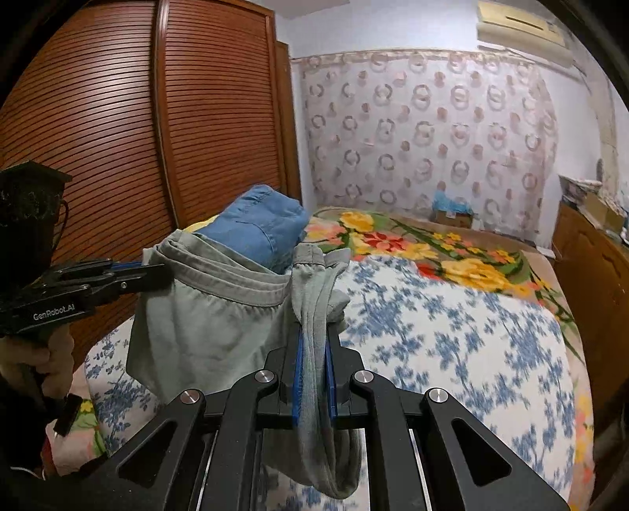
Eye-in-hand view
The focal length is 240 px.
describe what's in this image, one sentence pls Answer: A gripper holds up a grey-green garment over a bed with floral bedding, in a room with a brown slatted wardrobe, a patterned curtain and a wooden cabinet.
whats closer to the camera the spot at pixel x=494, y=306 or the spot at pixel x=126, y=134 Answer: Of the spot at pixel x=494, y=306 and the spot at pixel x=126, y=134, the lower depth value goes to the spot at pixel x=494, y=306.
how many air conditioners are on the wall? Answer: There is one air conditioner.
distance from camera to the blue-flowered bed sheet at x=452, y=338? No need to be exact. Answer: From the look of it, the blue-flowered bed sheet at x=452, y=338 is 25 centimeters from the camera.
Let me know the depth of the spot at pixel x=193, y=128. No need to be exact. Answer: The camera sees the spot at pixel x=193, y=128 at a depth of 76 centimeters.
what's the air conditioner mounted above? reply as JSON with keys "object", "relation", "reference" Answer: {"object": "air conditioner", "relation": "above", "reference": "curtain"}
